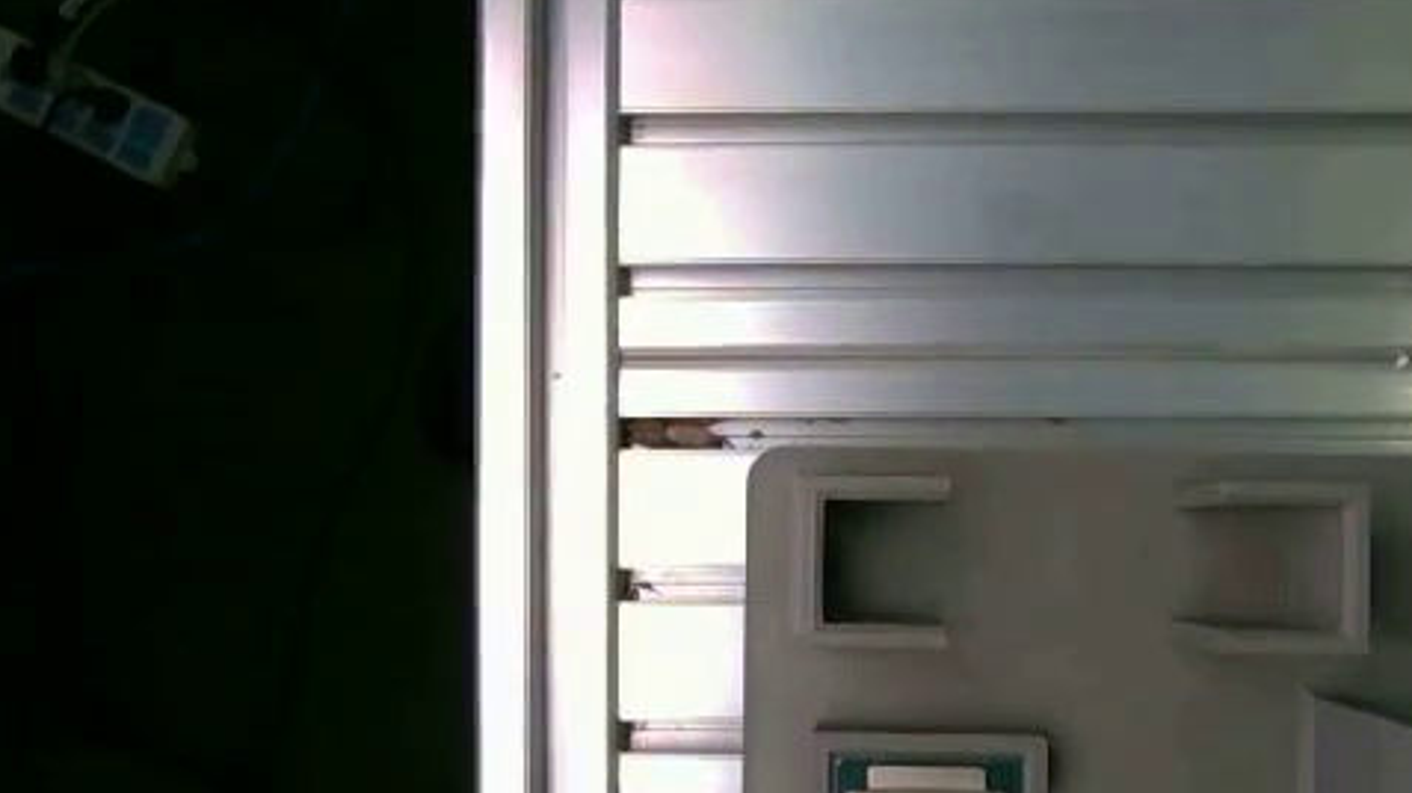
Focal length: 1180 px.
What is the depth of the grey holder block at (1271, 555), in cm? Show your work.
Physical span ≈ 3.9 cm
Edge pixels: (1271, 483), (1271, 655)
Span in pixels = 655 - 483 = 172 px
Depth = focal length * physical span / span in pixels = 1180 * 3.9 / 172 = 26.8 cm
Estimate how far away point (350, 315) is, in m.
1.131
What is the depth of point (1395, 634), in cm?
29.7
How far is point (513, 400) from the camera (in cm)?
30.7
